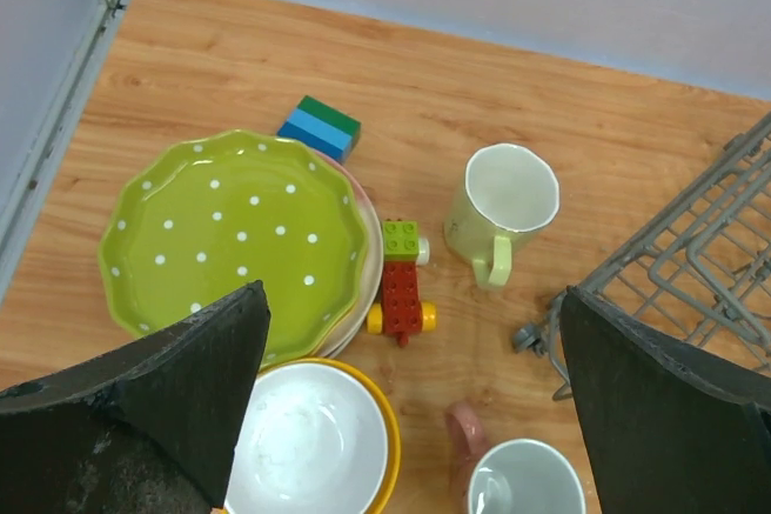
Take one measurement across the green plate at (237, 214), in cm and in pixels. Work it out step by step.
Physical size: about 18.9 cm
Opposite edges: (112, 215), (360, 271)
Size in the image = sqrt((360 - 112)^2 + (271 - 215)^2) = 254 px
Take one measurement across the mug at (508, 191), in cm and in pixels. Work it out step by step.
Physical size: about 11.2 cm
Opposite edges: (461, 256), (536, 155)
Size in the image = sqrt((536 - 461)^2 + (256 - 155)^2) = 126 px
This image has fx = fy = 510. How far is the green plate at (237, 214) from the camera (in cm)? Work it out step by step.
Distance = focal length * physical size / size in the image = 510 * 18.9 / 254 = 37.9 cm
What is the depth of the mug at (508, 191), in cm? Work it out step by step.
Distance = focal length * physical size / size in the image = 510 * 11.2 / 126 = 45.3 cm
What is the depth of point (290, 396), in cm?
35.8
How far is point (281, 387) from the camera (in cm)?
35.1
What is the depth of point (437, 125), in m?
0.57
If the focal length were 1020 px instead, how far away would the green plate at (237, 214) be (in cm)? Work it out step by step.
Distance = focal length * physical size / size in the image = 1020 * 18.9 / 254 = 75.9 cm
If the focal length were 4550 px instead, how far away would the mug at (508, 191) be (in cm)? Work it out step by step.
Distance = focal length * physical size / size in the image = 4550 * 11.2 / 126 = 404.4 cm
